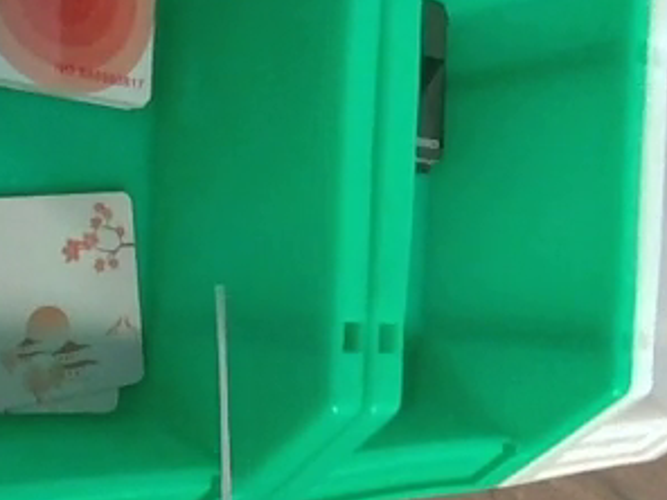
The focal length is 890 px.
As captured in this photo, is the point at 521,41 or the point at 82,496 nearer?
the point at 82,496

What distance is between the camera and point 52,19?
0.223 m

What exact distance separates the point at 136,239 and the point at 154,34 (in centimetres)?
5.9

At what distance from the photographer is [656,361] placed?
396 mm

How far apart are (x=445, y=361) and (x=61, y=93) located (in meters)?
0.169

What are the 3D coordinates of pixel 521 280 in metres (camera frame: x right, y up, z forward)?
(0.062, -0.011, 0.307)

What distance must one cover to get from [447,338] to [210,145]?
0.435 ft

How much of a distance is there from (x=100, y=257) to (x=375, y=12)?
0.096m

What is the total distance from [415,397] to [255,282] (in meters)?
0.132

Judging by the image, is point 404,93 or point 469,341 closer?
point 404,93

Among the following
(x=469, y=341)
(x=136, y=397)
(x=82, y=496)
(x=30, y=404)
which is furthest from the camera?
(x=469, y=341)

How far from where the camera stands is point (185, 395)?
0.769 feet

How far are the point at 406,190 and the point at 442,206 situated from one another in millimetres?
125

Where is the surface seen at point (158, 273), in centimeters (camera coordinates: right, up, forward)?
(-4.9, -0.7, 24.6)

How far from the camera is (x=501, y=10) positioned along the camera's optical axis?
317 millimetres

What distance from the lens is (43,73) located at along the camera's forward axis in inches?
8.70

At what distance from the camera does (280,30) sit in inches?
8.52

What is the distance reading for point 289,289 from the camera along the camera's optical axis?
20.6 cm

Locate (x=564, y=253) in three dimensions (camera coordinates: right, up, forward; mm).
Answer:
(74, -2, 297)

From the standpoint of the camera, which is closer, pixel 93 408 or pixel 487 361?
pixel 93 408

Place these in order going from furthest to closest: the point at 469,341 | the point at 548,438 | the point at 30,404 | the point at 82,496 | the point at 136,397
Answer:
1. the point at 469,341
2. the point at 548,438
3. the point at 136,397
4. the point at 30,404
5. the point at 82,496

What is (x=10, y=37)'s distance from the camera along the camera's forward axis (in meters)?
0.215

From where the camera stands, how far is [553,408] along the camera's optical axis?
0.294 metres
